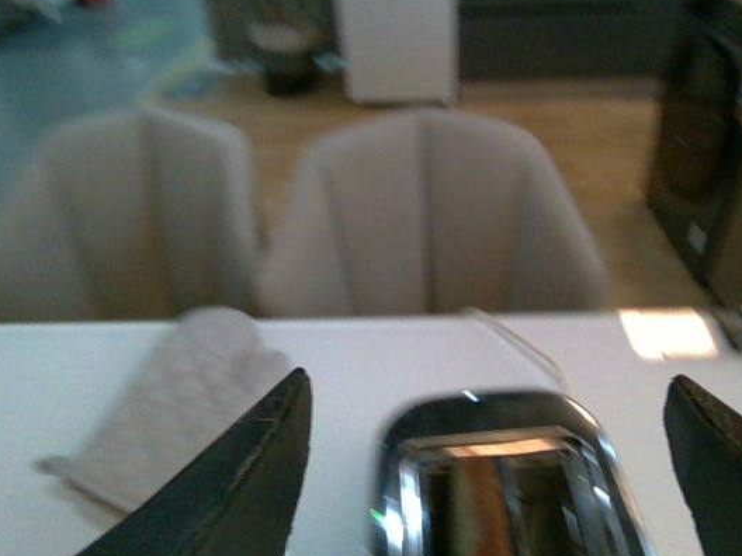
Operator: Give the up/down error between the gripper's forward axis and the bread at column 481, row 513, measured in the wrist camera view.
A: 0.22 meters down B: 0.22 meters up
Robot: A
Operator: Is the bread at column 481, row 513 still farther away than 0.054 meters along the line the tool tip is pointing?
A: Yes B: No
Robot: A
